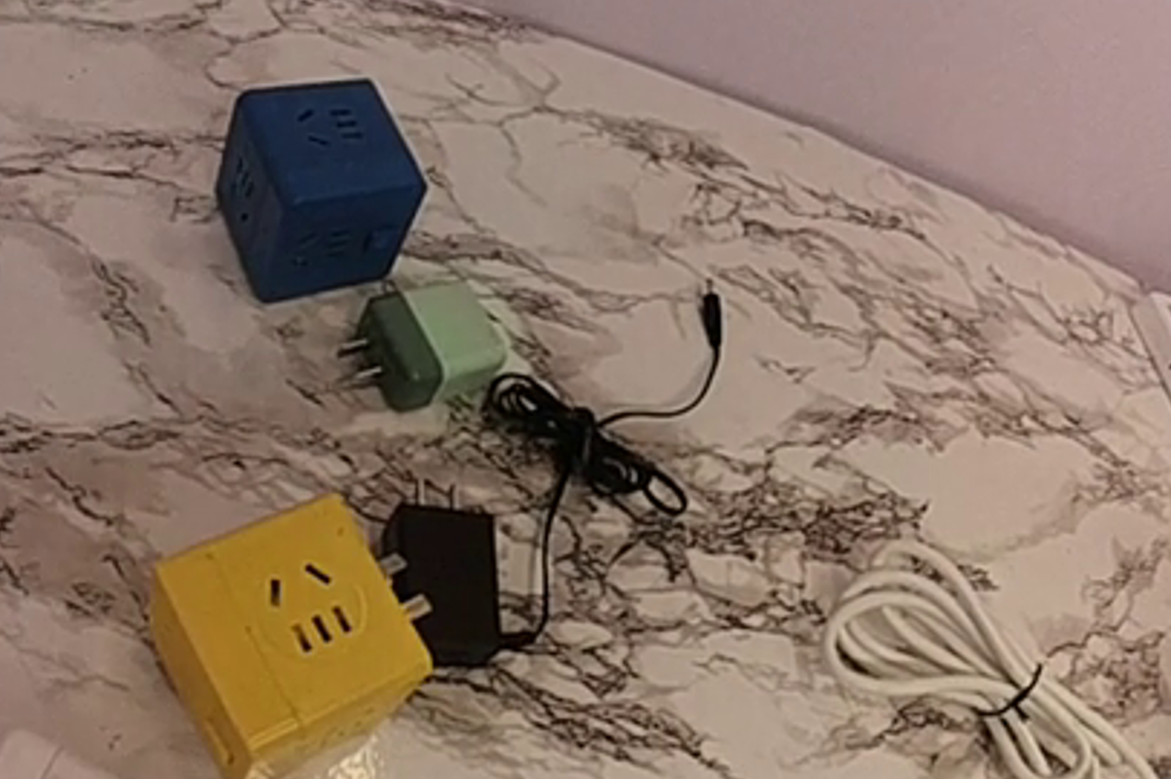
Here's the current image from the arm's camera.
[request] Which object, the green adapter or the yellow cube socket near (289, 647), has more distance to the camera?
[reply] the green adapter
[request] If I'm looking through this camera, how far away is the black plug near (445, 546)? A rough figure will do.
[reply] approximately 31 cm
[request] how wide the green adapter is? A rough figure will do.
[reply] approximately 5 cm
